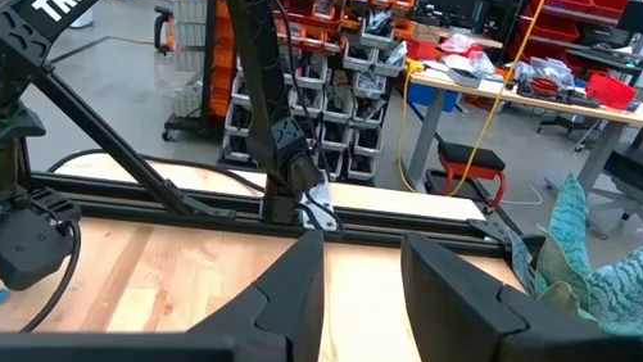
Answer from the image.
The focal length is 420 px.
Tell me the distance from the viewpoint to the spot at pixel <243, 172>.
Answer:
743 millimetres
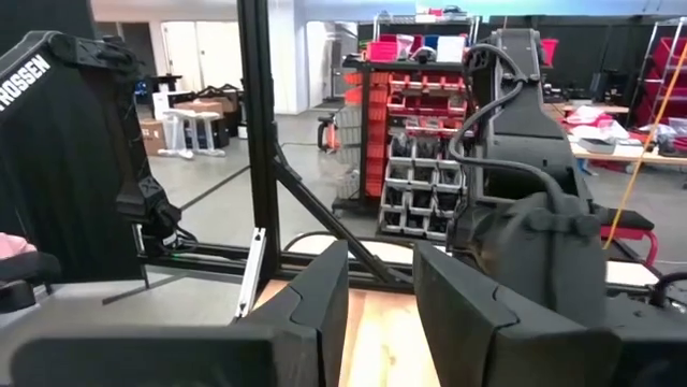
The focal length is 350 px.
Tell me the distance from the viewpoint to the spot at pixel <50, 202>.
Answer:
1720 millimetres
